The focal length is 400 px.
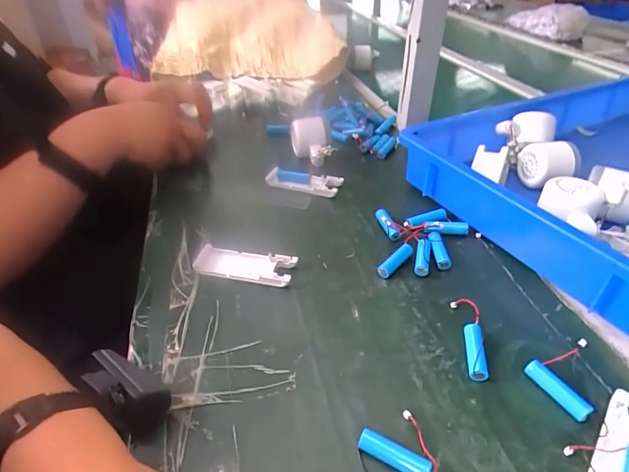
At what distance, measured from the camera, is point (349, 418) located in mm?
301

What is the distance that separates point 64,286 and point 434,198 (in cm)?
52.7

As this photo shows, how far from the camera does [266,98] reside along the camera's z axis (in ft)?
2.83

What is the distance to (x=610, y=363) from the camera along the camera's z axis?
13.04 inches

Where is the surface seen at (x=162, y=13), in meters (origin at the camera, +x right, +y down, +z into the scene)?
(-0.494, -0.722, 1.295)

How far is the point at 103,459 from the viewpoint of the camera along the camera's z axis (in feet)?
0.76

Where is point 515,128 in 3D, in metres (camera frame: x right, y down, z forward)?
(0.283, -0.152, 0.559)

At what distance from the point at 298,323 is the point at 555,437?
0.22 metres

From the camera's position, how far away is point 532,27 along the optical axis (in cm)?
125.0

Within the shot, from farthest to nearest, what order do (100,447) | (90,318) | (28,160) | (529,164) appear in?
(90,318)
(529,164)
(28,160)
(100,447)

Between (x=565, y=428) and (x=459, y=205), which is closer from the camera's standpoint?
(x=565, y=428)

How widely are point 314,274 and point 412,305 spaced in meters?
0.10

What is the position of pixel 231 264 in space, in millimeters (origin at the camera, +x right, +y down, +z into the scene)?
(-89, 31, 427)

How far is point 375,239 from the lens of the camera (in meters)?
0.46

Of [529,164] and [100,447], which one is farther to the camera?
[529,164]

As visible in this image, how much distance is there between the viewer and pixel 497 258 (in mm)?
427

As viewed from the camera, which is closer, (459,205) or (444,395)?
(444,395)

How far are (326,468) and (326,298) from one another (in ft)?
0.51

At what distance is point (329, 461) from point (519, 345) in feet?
0.64

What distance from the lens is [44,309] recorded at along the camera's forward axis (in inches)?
22.07

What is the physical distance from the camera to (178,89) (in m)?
0.79

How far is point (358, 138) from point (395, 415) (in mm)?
433

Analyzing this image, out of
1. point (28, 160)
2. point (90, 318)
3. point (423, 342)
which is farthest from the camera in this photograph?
point (90, 318)
